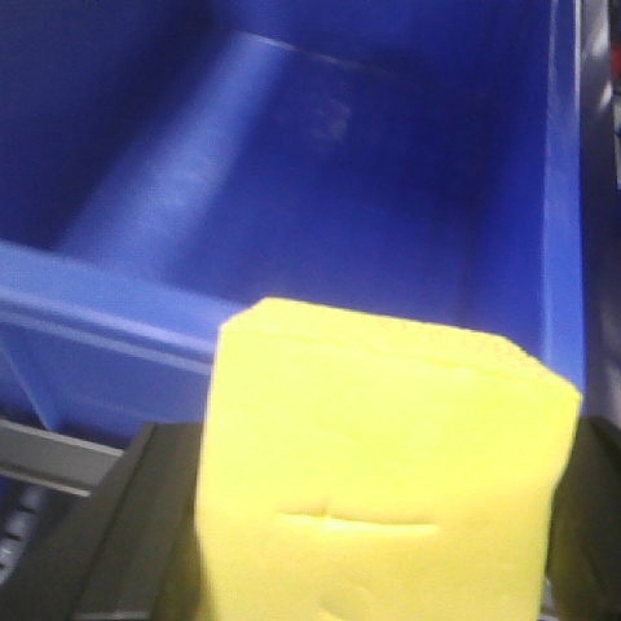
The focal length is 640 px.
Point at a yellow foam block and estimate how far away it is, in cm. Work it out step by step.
Pixel: (386, 453)
Edge pixels: (202, 452), (549, 509)
Size in pixels = √((549 - 202)² + (509 - 452)²) = 352 px
Real size ≈ 4.7 cm
Distance = focal length · real size / size in pixels = 640 · 4.7 / 352 = 8.5 cm
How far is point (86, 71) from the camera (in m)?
0.47
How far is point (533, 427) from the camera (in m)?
0.08
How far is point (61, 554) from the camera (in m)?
0.07
